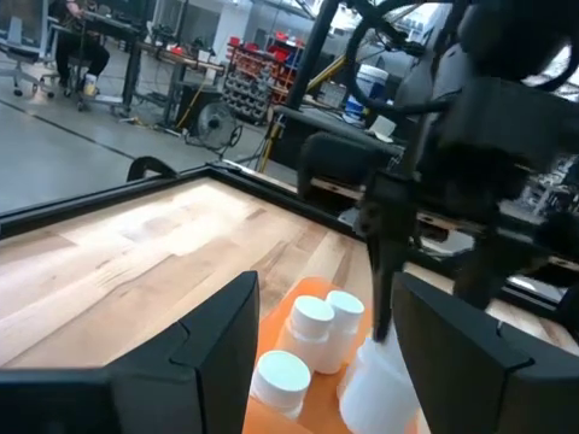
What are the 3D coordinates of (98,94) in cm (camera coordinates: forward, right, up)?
(412.1, -201.9, 129.2)

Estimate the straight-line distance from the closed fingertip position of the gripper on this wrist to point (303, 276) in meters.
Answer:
0.433

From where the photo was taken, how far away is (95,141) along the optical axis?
3.238 meters

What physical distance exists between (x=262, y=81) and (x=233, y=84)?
1.058 feet

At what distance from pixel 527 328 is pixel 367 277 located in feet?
0.882

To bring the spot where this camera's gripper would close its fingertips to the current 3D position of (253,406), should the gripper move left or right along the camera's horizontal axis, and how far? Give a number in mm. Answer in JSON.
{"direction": "left", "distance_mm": 32}

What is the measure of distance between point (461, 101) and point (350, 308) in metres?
0.213

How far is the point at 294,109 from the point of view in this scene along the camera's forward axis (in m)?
1.153

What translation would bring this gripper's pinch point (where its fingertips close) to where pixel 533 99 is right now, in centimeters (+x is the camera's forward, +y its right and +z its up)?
(5.8, 9.5, 7.1)

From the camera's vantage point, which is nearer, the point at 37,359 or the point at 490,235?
the point at 490,235

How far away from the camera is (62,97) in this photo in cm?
423.4

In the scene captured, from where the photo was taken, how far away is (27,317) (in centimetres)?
31.7

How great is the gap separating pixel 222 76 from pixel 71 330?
423.7cm

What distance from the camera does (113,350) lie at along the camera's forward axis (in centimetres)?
31.4

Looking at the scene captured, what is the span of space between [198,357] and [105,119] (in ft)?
14.570

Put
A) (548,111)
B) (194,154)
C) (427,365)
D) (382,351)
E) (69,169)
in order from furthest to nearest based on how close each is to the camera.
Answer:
(194,154) > (69,169) > (382,351) > (548,111) > (427,365)

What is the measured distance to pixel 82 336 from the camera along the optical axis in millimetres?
317

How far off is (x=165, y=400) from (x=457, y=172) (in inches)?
8.08

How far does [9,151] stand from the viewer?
256.2 centimetres

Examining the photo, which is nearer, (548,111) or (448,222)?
(548,111)

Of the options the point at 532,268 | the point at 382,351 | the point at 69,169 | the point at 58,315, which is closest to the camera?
the point at 532,268

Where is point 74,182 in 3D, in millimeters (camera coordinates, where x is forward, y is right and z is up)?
(2421, -1337, 213)

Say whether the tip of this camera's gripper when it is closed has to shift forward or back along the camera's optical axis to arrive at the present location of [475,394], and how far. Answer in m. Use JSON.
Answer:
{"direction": "back", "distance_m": 0.043}

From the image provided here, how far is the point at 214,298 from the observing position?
0.086m

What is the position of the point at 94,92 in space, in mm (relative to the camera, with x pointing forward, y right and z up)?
(4028, -2011, 1288)

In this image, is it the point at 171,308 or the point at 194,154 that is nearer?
the point at 171,308

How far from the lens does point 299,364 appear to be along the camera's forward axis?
25.8cm
